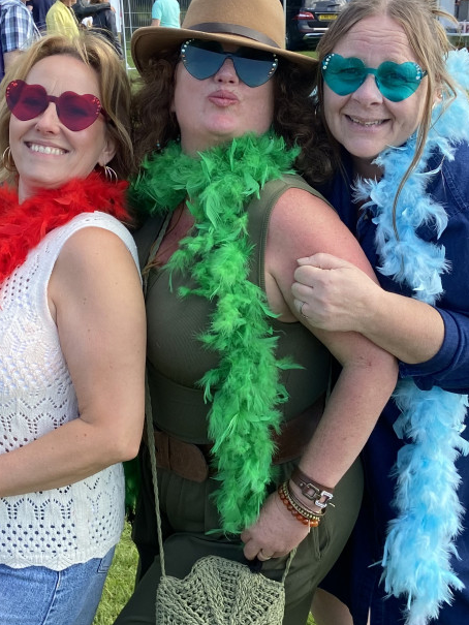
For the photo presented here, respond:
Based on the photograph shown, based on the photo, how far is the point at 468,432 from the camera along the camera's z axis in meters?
1.80

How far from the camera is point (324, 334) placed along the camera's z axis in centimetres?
161

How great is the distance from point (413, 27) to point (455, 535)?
101 centimetres

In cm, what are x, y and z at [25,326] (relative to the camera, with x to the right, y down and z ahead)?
(-38, 3, 162)

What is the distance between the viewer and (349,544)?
2.02 metres

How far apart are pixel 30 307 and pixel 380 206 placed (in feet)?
2.29

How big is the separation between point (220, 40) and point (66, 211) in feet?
1.47

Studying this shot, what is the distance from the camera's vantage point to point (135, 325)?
1604 mm

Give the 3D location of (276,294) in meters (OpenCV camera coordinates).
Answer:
(0.08, -0.03, 1.65)

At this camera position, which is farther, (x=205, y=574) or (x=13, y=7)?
(x=13, y=7)

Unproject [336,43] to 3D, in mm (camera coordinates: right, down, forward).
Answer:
(200, -529, 1733)

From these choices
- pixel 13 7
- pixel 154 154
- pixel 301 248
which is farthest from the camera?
pixel 13 7

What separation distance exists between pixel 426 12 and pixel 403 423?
817mm

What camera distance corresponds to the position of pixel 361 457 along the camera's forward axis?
1.93 metres

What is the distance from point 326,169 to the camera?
184 cm

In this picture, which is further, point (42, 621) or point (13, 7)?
point (13, 7)

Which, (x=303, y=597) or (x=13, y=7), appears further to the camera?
(x=13, y=7)

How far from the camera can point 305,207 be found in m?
1.65

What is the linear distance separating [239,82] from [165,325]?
1.68ft

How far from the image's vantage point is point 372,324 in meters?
1.53

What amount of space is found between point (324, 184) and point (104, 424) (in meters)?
0.69

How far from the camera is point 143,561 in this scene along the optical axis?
6.75ft

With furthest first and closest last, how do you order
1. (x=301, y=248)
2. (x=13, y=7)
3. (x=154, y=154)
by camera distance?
(x=13, y=7)
(x=154, y=154)
(x=301, y=248)
